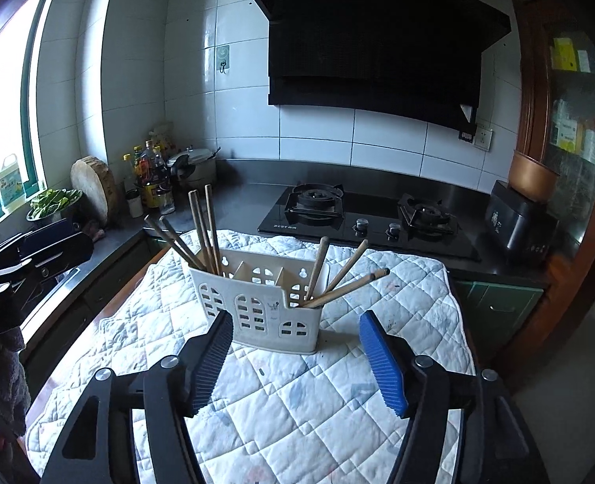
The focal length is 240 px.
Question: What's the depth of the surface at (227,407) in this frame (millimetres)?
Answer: 270mm

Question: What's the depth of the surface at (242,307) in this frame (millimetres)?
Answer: 321mm

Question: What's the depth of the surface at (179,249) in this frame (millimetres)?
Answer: 300mm

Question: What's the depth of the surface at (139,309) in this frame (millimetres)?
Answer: 409mm

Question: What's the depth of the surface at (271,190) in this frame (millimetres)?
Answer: 1057mm

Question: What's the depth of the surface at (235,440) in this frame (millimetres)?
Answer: 227mm

